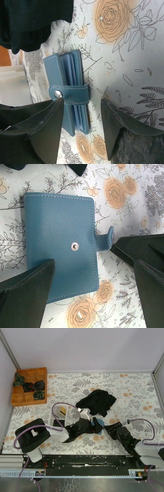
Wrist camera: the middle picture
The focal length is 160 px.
[INFO] sideways move to the teal card holder at (58, 239) (inches): left by 1.4
[INFO] fingertips to the teal card holder at (58, 239) along approach axis (inches): 0.7
